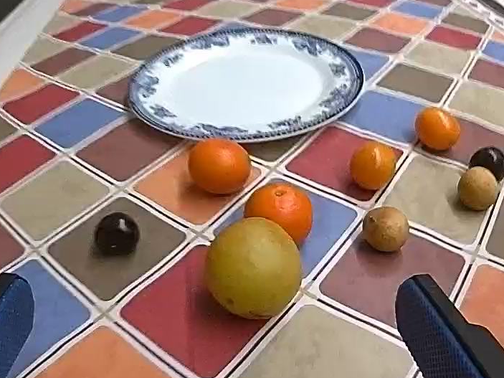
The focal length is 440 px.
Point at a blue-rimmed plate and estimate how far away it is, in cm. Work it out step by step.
Position in the image: (148, 85)
Edge pixels: (130, 84), (362, 84)
Size in pixels = 362 − 130 = 232 px
Actual size ≈ 21.4 cm
Depth = focal length × actual size ÷ size in pixels = 440 × 21.4 ÷ 232 = 40.6 cm
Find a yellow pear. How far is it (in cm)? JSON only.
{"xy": [252, 268], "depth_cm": 19.5}
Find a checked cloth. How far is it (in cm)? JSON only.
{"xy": [313, 376], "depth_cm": 18.5}
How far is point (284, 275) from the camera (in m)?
0.20
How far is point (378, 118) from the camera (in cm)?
35.1
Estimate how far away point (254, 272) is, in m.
0.20
